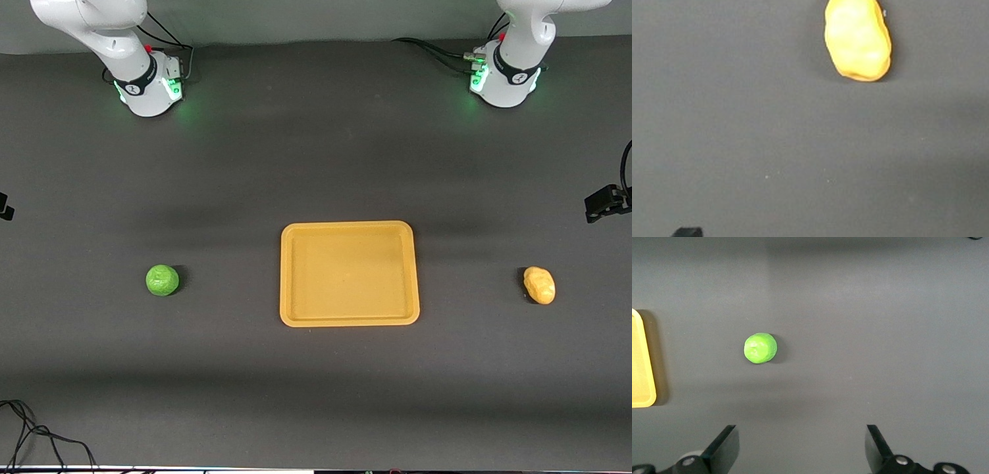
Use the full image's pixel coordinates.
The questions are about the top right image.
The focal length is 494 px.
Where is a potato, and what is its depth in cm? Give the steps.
Location: (860, 32)
Edge pixels: (824, 34), (890, 34)
Size in the image = 890 - 824 = 66 px
True size ≈ 6.4 cm
Depth = focal length * true size / size in the image = 494 * 6.4 / 66 = 47.9 cm
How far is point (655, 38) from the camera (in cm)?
51.7
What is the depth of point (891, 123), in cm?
53.0
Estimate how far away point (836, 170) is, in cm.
54.0
